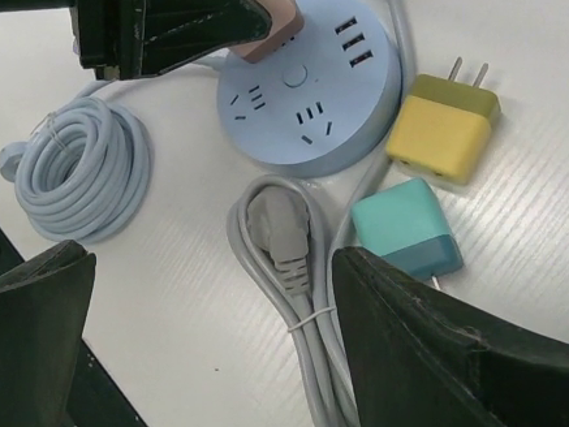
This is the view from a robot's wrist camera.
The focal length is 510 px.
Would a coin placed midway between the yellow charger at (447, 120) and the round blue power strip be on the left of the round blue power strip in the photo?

no

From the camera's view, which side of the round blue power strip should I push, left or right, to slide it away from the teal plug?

right

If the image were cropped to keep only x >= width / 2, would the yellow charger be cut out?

no

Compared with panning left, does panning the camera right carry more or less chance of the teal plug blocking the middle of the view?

more

